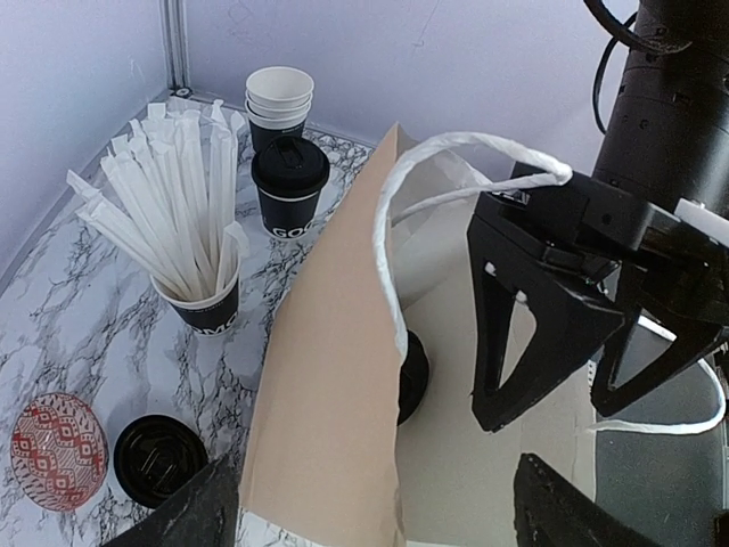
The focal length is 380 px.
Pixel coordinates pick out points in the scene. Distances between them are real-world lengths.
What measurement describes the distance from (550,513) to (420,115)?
648 mm

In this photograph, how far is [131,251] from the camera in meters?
0.273

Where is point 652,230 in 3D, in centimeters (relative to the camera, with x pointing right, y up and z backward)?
(7.3, 1.3, -8.1)

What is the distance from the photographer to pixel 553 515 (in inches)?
2.69

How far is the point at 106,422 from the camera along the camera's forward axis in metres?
0.328

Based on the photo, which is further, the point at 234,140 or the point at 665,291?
the point at 234,140

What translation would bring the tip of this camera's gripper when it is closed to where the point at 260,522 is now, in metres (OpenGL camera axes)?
(-0.111, -0.185, -0.225)

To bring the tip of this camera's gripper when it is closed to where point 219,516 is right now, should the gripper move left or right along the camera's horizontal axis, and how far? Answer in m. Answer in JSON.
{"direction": "left", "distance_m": 0.040}

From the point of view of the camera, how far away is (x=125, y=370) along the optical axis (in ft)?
1.186

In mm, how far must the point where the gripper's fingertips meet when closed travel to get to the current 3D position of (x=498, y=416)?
60

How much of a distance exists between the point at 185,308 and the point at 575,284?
31.4cm

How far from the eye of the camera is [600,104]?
1.644ft

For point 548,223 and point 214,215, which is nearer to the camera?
point 548,223

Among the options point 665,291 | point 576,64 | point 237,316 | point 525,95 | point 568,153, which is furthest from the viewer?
point 568,153

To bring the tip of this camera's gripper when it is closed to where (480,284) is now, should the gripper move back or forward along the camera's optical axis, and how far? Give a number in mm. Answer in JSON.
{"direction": "forward", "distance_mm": 43}

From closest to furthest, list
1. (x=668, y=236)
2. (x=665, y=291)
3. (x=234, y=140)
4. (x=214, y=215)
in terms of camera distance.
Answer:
(x=668, y=236)
(x=665, y=291)
(x=234, y=140)
(x=214, y=215)

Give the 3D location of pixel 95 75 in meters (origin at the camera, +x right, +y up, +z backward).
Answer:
(-0.431, 0.320, -0.433)

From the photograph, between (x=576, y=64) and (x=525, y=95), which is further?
(x=525, y=95)

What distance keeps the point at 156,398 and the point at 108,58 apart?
0.523 meters

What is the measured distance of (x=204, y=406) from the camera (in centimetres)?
36.6

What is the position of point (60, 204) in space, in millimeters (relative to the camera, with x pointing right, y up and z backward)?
(-468, 115, -442)

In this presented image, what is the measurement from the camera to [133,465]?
28.3 cm

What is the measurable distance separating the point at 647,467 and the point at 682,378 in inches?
8.04

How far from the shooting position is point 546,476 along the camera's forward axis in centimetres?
7.6

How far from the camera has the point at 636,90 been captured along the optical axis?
9.8 centimetres

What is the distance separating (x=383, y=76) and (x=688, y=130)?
22.78 inches

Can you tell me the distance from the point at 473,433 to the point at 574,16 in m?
0.554
